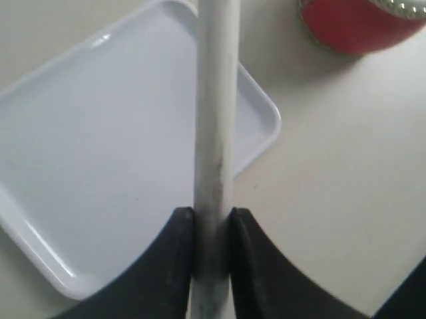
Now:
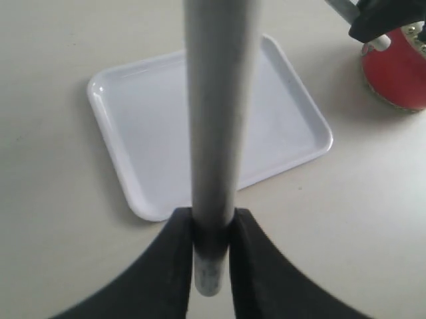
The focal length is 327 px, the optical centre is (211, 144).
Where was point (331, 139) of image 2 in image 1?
[279, 119]
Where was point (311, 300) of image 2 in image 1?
on the gripper
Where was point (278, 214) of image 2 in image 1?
hidden
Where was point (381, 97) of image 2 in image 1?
[324, 46]
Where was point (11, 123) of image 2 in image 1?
out of view
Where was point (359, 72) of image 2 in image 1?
[295, 15]
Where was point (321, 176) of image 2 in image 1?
[274, 167]
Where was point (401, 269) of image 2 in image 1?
[370, 243]
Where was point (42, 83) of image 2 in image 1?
out of view
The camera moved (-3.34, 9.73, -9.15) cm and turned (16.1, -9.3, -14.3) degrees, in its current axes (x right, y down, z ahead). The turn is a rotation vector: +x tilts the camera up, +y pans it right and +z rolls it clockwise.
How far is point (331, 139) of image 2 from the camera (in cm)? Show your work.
Same point in image 1: (279, 119)
Lens distortion: small
Without the rotation = (279, 119) rotated by (-16.1, 9.3, 14.3) degrees = (332, 238)
Parallax in y = 238 - 139 = 99 px
Pixels from centre = 238 - 144 = 94 px
Depth = (focal length · move down - pixels from centre · move ahead) / parallax = (327 · 9.73 - 94 · (-9.15)) / 99 = (3181.71 - (-860.1)) / 99 = 4041.81 / 99 = 40.8 cm
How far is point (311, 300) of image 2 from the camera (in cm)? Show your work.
Same point in image 1: it moves with the camera, so can't triangulate
Depth by eye ≈ 6.5 cm
